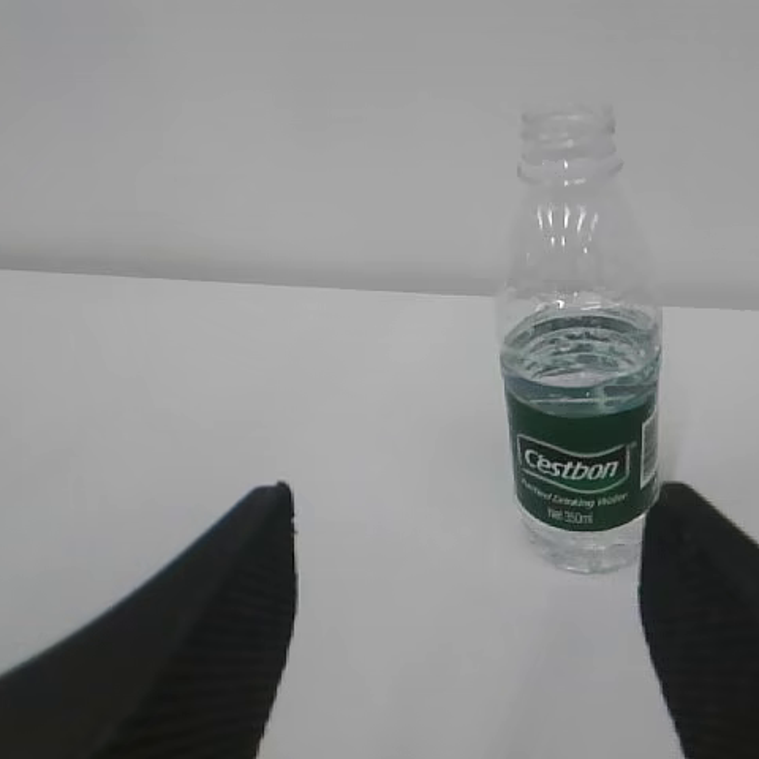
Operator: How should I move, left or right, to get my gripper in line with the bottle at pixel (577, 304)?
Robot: For the bottle at pixel (577, 304), it's right.
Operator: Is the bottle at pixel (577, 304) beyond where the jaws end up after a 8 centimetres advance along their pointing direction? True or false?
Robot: True
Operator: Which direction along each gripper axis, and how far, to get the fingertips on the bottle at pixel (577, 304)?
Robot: It's 4.2 centimetres right, 2.1 centimetres down and 14.5 centimetres forward.
